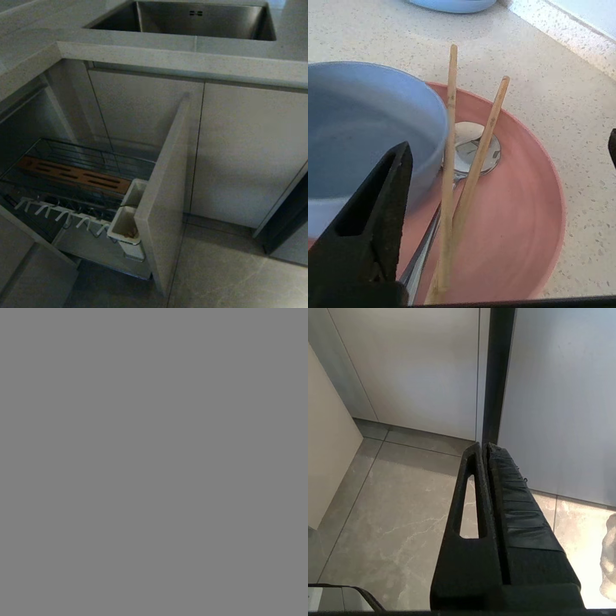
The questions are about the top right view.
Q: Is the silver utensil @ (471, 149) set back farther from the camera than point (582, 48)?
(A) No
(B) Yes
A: A
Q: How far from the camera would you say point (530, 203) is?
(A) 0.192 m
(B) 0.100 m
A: A
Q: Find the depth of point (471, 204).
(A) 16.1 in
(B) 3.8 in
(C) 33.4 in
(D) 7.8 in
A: D
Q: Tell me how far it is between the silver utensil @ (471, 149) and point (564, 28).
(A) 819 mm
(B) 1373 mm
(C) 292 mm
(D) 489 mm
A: C
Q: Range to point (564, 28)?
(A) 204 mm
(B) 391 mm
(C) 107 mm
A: B
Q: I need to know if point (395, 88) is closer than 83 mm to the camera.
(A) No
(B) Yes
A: A
